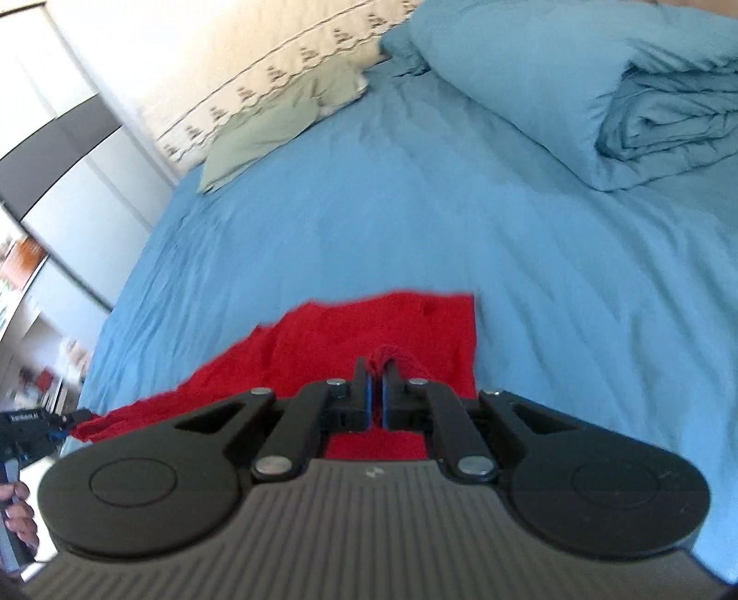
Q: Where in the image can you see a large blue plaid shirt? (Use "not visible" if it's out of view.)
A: not visible
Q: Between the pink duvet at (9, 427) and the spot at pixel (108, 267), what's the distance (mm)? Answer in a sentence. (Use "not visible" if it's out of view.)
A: not visible
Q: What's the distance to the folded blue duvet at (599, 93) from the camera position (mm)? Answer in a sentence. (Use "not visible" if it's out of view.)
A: I'd estimate 238 mm.
